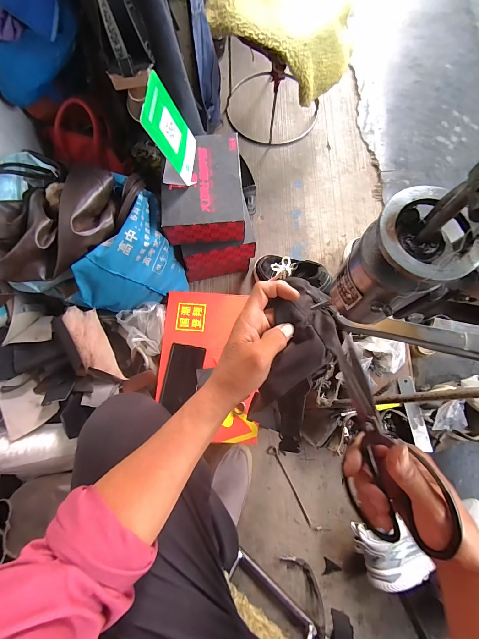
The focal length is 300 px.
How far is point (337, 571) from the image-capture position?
2.092 ft

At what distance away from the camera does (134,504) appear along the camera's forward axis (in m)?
0.288

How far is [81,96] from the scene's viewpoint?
0.647m

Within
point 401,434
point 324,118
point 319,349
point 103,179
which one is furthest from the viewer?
point 324,118

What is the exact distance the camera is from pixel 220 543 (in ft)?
1.793

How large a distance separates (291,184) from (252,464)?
76.1cm

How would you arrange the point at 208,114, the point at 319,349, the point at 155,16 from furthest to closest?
the point at 208,114
the point at 155,16
the point at 319,349

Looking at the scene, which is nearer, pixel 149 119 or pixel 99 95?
pixel 149 119

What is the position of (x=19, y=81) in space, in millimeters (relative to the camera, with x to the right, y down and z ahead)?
(-420, -454, 572)

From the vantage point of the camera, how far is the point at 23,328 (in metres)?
0.623

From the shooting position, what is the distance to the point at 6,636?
19.1 cm

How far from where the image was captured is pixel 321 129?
0.902m

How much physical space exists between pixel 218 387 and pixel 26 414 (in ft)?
1.614

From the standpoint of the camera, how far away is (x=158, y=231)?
2.020 ft

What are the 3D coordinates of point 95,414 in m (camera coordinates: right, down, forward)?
(-0.184, 0.122, 0.383)

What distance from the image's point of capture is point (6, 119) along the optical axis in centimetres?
64.4

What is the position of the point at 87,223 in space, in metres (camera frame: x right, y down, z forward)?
(-0.284, -0.178, 0.558)

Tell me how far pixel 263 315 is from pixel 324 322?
0.070 m

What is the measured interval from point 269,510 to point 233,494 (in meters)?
0.109

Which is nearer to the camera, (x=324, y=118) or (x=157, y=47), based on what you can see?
(x=157, y=47)

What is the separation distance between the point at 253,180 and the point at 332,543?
3.045ft

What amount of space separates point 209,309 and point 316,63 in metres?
0.604

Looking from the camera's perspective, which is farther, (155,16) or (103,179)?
(103,179)
